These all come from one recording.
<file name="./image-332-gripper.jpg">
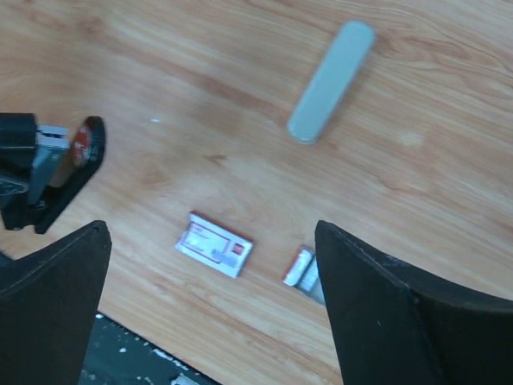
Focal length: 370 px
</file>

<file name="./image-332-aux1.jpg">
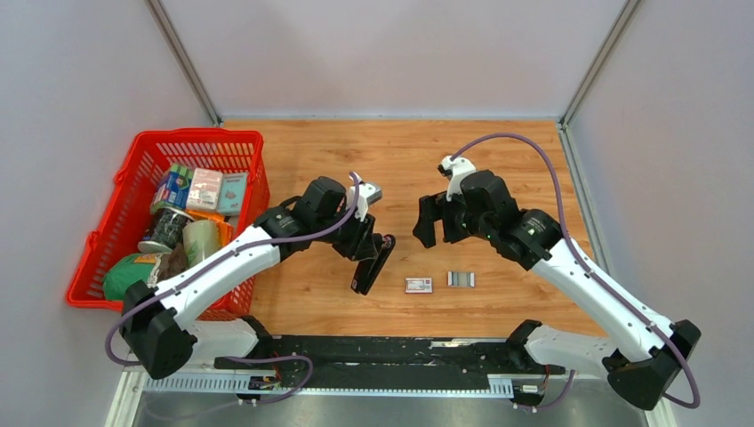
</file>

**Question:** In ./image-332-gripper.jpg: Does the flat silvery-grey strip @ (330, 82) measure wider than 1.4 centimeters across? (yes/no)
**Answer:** yes

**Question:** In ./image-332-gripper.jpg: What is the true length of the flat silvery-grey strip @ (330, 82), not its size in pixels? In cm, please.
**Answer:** 10.4

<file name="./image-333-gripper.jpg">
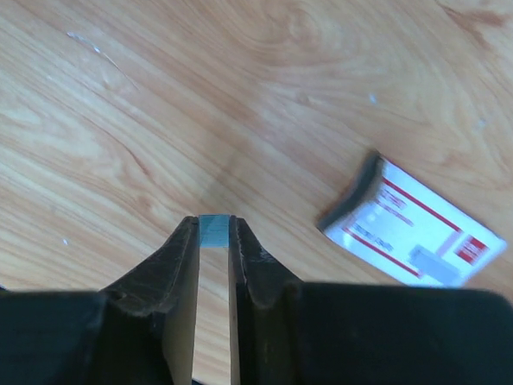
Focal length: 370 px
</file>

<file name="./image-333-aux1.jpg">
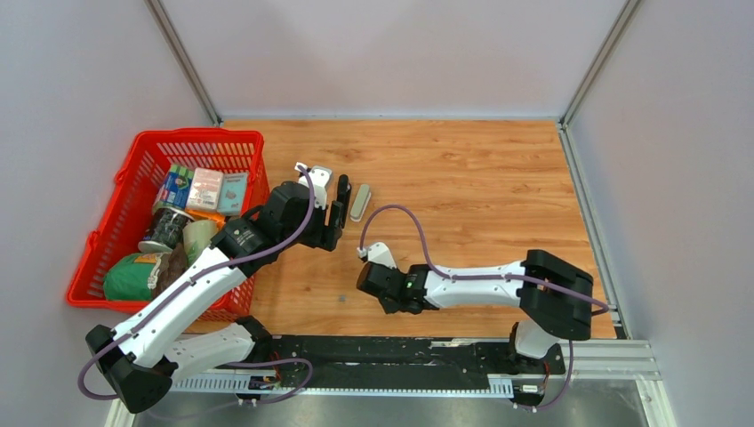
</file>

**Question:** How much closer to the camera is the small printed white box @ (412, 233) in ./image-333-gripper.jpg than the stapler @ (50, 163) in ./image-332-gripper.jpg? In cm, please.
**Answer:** 7.2

